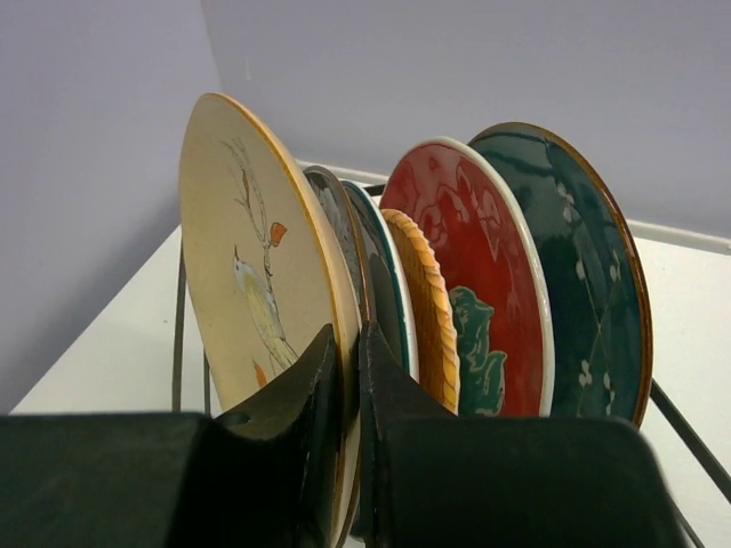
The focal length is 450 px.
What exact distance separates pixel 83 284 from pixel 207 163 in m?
0.294

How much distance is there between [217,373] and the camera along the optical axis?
0.263 metres

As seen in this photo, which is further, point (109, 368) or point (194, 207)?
point (109, 368)

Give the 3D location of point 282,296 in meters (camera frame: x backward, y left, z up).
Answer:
(-0.190, 0.036, -0.008)

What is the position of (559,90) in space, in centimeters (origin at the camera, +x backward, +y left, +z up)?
(-44.6, -19.1, 18.6)

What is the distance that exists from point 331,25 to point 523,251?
1.289 ft

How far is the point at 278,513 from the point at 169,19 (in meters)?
0.528

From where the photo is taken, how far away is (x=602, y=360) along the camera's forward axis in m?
0.190

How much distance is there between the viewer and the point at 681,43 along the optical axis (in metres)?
0.388

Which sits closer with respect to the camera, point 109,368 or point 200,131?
point 200,131

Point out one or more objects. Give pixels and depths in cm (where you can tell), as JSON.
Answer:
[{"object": "grey plate", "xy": [334, 217]}, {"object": "teal-rimmed plate", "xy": [383, 268], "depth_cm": 16.2}, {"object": "cream floral plate", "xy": [251, 274], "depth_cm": 21.5}, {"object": "red-and-teal floral plate", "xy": [474, 274], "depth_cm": 22.2}, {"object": "orange woven-look plate", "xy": [425, 303]}, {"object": "dark teal plate", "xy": [577, 246], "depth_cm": 19.7}]

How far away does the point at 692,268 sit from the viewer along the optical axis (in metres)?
0.456

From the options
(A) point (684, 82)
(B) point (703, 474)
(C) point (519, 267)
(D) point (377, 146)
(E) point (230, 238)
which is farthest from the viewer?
(D) point (377, 146)

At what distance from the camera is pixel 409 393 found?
8.9cm

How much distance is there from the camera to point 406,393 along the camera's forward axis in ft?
0.292

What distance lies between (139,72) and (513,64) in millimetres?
365

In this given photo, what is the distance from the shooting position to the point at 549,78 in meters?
0.440

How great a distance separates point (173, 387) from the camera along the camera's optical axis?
0.365m
